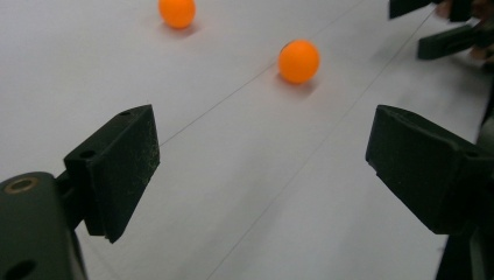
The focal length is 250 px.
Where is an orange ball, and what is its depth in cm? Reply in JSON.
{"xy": [298, 54], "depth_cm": 22.9}
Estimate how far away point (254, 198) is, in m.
0.179
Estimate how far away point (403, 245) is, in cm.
17.2
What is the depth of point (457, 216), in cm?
6.9
